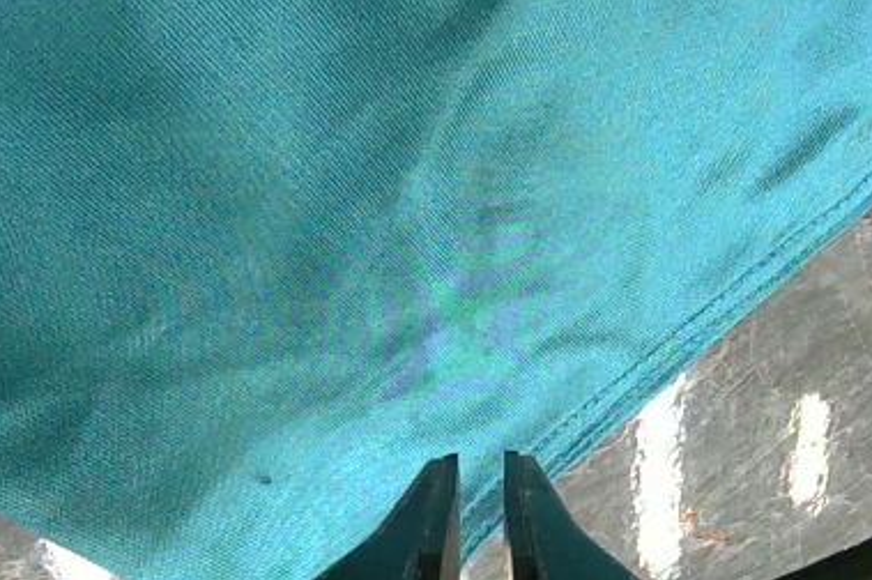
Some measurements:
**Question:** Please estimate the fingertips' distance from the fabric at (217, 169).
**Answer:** 64 mm.

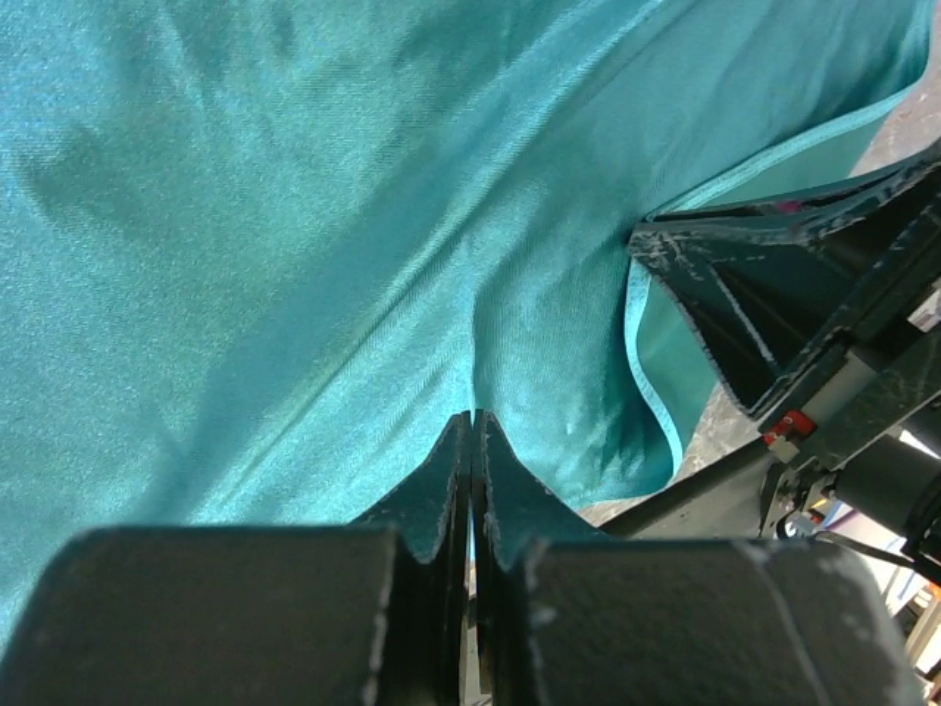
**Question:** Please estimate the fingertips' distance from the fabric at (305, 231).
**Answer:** 69 mm.

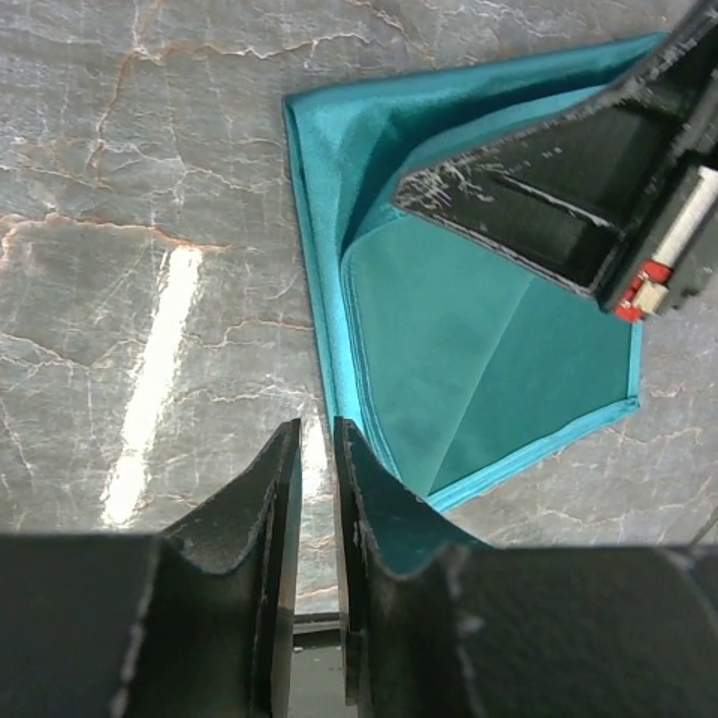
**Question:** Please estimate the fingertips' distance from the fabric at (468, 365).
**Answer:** 202 mm.

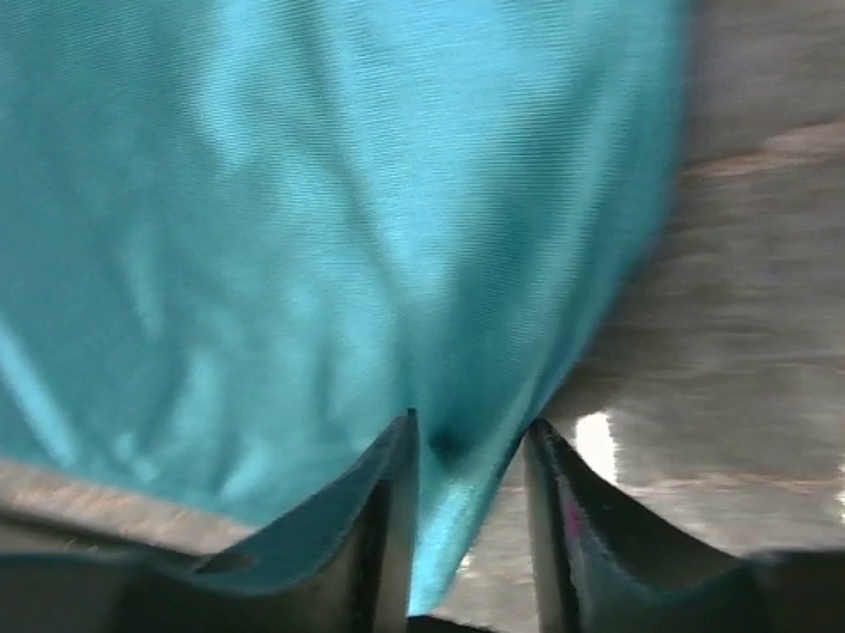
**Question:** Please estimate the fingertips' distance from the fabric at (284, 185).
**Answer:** 69 mm.

